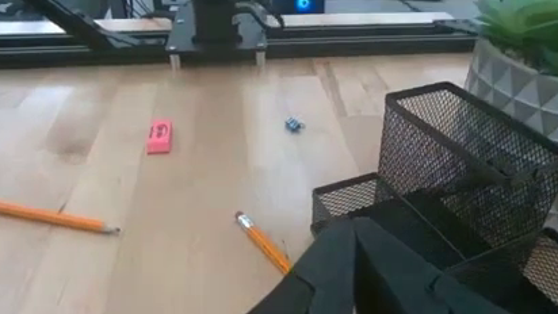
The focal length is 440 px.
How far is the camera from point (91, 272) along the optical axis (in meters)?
0.292

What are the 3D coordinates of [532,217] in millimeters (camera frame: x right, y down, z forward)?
(140, 33, 231)

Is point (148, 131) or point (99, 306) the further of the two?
point (148, 131)

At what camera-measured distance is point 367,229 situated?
0.298 ft

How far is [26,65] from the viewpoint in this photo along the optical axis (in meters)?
0.568

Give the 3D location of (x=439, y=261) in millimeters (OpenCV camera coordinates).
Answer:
(97, 63, 257)

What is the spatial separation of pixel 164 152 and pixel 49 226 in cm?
11.4

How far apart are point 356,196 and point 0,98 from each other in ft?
1.354

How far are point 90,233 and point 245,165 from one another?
13.4cm

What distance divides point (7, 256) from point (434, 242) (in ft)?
0.920

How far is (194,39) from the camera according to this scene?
0.571m

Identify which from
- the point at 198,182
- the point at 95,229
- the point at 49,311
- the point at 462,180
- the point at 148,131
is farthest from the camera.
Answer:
the point at 148,131

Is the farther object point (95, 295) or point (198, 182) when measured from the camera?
point (198, 182)

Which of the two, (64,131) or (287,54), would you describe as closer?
(64,131)

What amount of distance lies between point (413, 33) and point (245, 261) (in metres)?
0.476

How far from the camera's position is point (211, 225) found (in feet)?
1.074

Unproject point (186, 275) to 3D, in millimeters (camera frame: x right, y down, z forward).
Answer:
(-59, 77, 289)

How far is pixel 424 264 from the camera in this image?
7.3 centimetres

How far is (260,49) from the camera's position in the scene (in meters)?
0.560

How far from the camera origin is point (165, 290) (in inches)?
10.97

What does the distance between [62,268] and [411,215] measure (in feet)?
0.761

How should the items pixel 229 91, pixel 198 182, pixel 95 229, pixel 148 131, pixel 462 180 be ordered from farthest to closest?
pixel 229 91, pixel 148 131, pixel 198 182, pixel 95 229, pixel 462 180

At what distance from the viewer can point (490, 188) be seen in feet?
0.739
